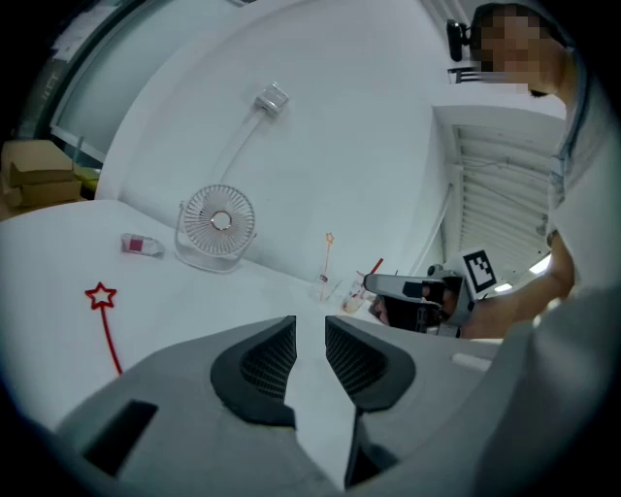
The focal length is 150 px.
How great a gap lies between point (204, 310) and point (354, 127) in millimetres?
805

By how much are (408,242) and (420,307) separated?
1252mm

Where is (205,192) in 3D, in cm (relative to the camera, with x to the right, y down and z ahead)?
(-20.5, -10.3, 24.4)

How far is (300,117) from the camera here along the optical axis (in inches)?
16.97

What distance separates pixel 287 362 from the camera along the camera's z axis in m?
0.092

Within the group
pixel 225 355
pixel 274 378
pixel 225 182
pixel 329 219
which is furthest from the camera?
pixel 329 219

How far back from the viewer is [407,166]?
805 millimetres

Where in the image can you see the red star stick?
(104, 318)

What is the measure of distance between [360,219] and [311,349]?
2.189 ft

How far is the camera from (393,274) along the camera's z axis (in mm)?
1276

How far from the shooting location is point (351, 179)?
0.631 metres

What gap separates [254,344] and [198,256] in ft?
1.055

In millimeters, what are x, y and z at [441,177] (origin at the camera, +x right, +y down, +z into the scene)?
(1401, -727, 1180)

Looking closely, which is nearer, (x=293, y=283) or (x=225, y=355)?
(x=225, y=355)

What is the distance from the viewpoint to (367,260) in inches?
36.83

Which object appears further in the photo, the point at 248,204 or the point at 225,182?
the point at 225,182

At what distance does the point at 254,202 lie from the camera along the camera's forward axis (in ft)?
1.560

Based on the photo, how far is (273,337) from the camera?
7.7 centimetres
